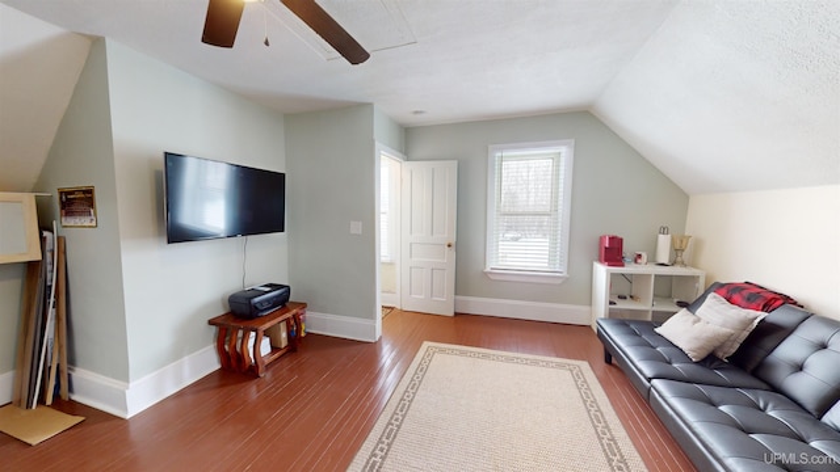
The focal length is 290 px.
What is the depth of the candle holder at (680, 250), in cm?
303.9
